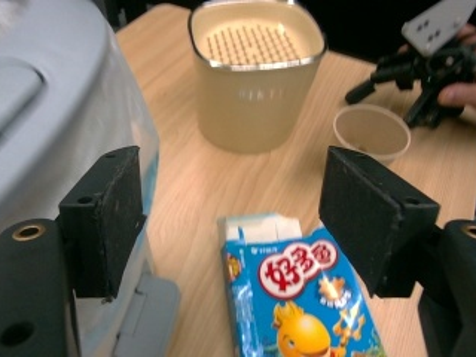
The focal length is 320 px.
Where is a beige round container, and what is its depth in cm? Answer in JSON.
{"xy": [259, 43], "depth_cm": 37.9}
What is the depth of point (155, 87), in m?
0.493
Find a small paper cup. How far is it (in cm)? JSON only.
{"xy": [372, 131], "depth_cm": 35.1}
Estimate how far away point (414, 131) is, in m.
0.435
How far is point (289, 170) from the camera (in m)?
0.394
